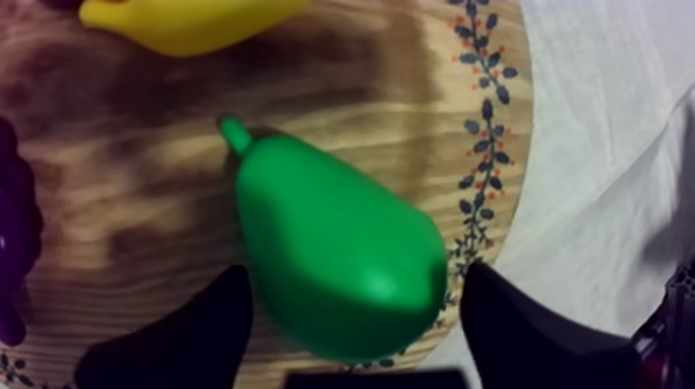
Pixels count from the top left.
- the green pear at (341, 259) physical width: 7.5 cm
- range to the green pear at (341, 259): 11.1 cm
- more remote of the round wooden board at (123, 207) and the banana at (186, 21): the round wooden board
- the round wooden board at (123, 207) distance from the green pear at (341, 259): 9.7 cm
